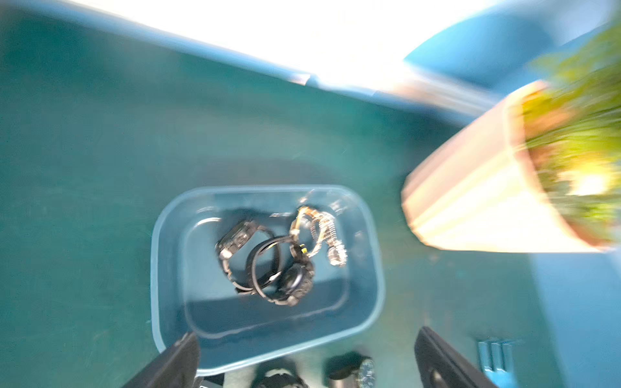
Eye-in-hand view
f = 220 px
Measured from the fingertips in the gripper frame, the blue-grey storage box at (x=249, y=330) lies 70mm left, 156mm down and 104mm forward.
